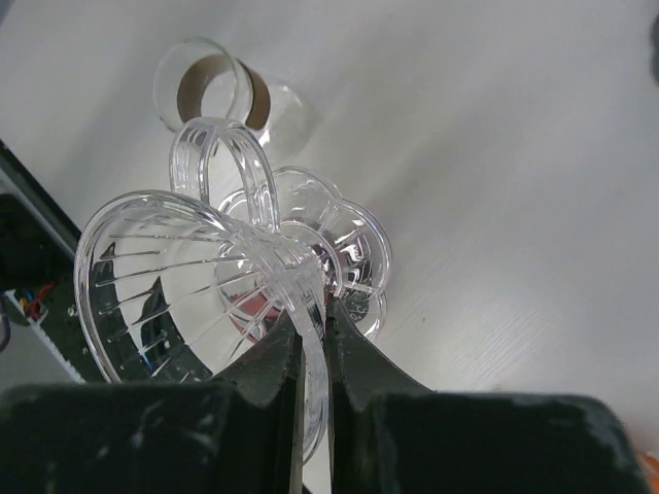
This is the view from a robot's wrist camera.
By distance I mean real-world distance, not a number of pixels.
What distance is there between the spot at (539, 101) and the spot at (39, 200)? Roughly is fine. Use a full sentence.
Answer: Measured point to point, the spot at (539, 101) and the spot at (39, 200) are 588 millimetres apart.
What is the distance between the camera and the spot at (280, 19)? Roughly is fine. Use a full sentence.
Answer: The distance from the camera to the spot at (280, 19) is 403 millimetres.
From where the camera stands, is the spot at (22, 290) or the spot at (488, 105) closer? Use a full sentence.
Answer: For the spot at (22, 290) versus the spot at (488, 105), closer to the camera is the spot at (488, 105).
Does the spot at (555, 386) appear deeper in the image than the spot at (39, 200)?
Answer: no
